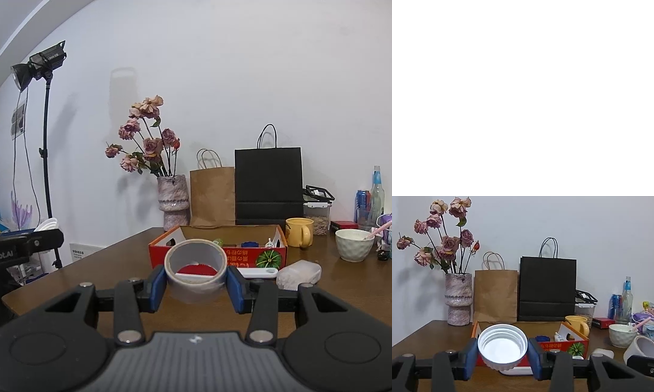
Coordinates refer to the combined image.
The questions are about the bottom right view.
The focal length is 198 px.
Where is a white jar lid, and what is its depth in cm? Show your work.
Position in the image: (502, 346)
Edges: (481, 356), (525, 335)
Size in the image = √((525 - 481)² + (356 - 335)²) = 49 px
Physical size ≈ 3.8 cm
Distance from the camera = focal length × physical size / size in the image = 198 × 3.8 / 49 = 15.4 cm
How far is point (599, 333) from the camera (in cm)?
80.1
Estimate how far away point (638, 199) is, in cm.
88.4
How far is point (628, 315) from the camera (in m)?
0.854
